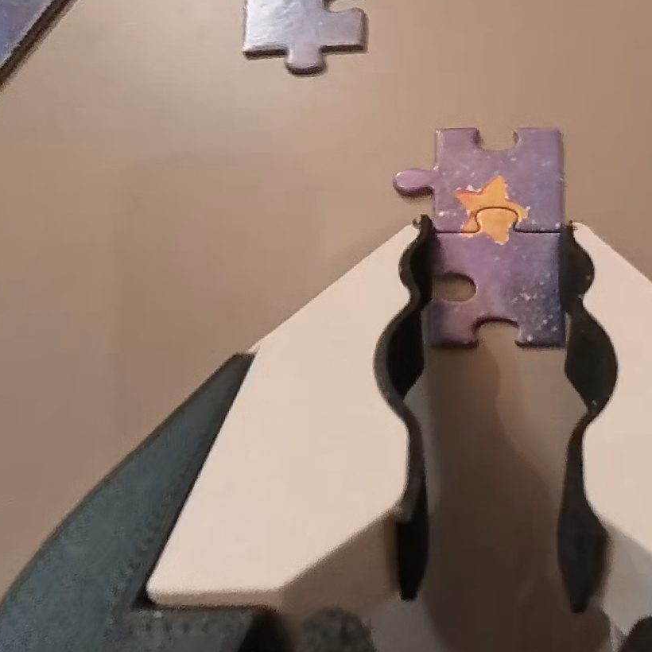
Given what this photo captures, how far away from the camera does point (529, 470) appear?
14.0 centimetres

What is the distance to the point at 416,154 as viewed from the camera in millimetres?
158

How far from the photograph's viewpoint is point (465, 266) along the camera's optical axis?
148mm

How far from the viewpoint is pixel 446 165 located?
6.01 inches

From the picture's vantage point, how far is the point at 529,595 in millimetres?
136

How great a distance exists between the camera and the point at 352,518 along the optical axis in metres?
0.073

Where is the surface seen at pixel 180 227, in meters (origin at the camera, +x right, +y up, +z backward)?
(-0.032, 0.025, -0.172)

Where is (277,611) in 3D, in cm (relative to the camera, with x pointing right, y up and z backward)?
(-0.3, -2.8, -6.8)

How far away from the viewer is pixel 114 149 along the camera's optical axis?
18.1 cm

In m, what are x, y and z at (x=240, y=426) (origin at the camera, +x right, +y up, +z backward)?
(-0.009, -0.012, -0.088)

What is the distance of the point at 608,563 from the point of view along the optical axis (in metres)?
0.067

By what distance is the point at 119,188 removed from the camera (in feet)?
0.586
